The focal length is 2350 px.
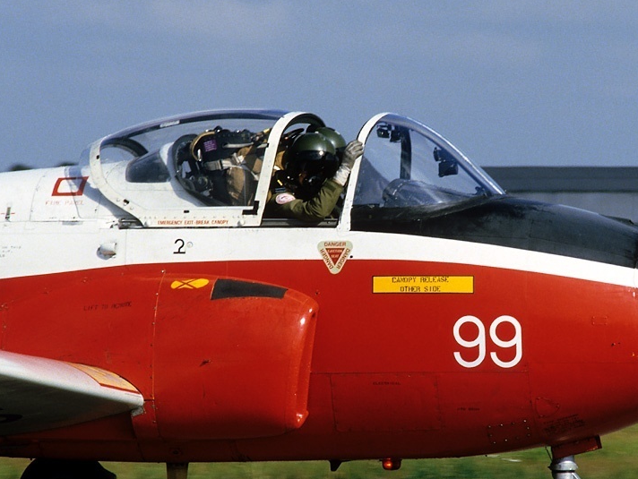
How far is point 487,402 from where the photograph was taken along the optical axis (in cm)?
1432

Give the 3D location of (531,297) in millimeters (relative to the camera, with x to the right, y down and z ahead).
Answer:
(1280, 350, 14129)

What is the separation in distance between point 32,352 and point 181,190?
1.50 meters

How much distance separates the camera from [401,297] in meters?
14.4

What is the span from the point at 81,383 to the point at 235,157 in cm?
236

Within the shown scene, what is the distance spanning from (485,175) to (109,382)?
3.28 meters

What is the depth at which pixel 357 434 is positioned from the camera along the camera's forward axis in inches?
581

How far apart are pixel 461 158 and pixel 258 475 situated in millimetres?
8044

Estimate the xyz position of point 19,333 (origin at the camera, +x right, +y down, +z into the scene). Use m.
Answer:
(-1.91, 0.60, 15.02)

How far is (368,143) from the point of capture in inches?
601

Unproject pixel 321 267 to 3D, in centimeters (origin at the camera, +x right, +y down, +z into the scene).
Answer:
(1, 17, 1461)

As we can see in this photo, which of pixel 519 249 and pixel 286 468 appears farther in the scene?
pixel 286 468

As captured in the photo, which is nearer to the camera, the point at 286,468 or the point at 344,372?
the point at 344,372

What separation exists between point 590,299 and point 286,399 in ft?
6.29

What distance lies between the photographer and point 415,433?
1468cm

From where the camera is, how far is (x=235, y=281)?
14635mm

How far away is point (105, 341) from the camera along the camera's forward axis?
14607mm

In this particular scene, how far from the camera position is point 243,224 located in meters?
15.0

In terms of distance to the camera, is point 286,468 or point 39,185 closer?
point 39,185

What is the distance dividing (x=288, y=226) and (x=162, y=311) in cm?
101

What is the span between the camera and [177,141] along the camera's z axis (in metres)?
15.7
